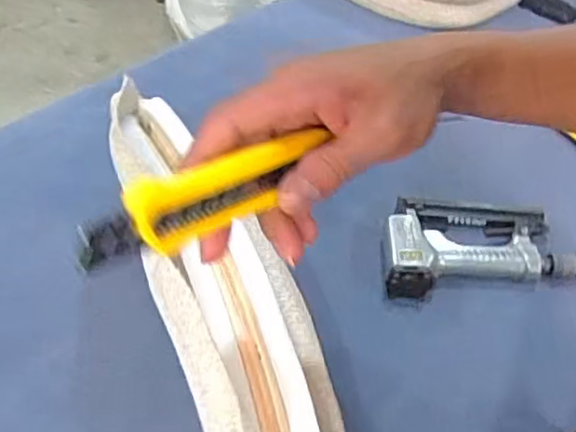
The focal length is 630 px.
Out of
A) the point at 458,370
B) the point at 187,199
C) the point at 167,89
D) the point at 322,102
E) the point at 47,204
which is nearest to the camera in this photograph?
the point at 187,199

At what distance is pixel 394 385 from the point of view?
1.942 feet

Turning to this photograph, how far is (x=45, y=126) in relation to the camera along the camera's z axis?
0.845m

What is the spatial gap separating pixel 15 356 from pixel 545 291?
54.5 cm

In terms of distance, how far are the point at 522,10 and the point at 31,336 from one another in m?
0.928

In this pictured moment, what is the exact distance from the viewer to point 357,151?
11.41 inches

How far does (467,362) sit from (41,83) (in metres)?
1.954

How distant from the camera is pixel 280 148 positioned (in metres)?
0.295

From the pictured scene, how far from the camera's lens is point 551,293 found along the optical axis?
2.204 ft

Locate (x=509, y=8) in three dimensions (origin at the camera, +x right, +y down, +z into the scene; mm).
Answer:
(393, -367, 1053)

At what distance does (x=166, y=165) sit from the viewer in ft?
1.690

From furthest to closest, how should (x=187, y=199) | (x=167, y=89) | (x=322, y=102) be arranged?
(x=167, y=89) → (x=322, y=102) → (x=187, y=199)

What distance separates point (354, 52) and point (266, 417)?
0.699 ft

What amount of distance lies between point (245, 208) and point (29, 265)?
1.562 feet

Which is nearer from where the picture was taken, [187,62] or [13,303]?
[13,303]

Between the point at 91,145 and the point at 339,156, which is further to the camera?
the point at 91,145

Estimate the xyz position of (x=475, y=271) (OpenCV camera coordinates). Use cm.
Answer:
(20.5, 6.1, 67.2)

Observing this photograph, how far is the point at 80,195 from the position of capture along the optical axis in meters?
0.748

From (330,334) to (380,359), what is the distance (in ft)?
0.175

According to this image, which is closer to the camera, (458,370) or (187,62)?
(458,370)

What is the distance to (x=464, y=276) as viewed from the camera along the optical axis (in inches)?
26.48

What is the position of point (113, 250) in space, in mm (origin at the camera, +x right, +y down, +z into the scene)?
(-65, 13, 246)

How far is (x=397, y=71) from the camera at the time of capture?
0.295 metres
